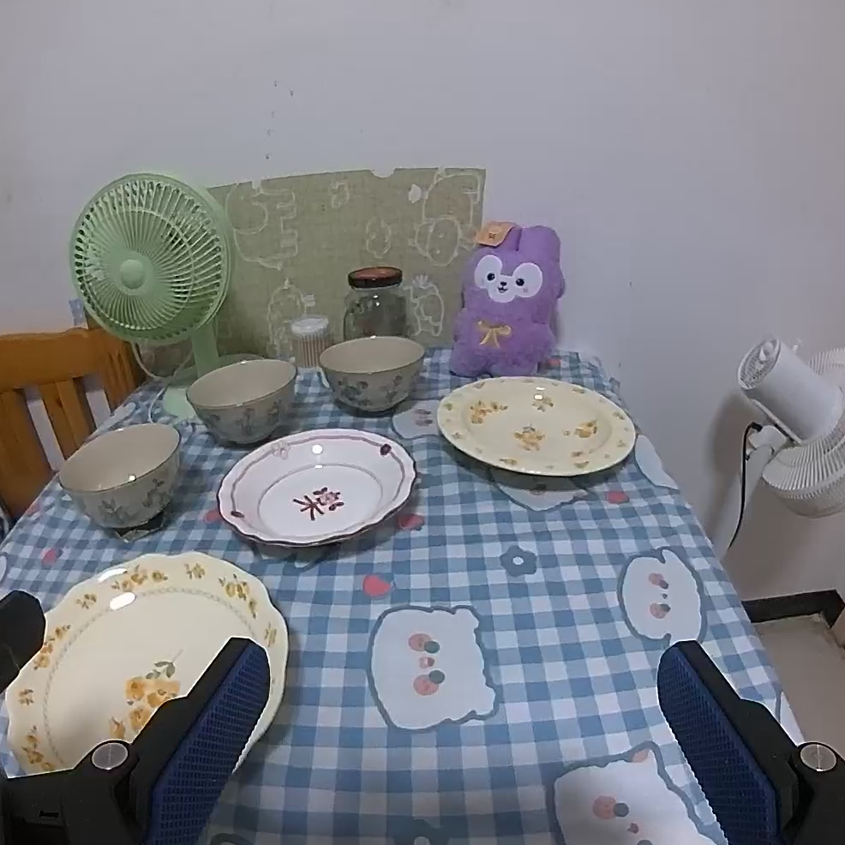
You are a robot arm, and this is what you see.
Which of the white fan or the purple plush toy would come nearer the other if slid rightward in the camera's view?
the purple plush toy
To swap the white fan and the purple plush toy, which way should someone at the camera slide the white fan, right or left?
left
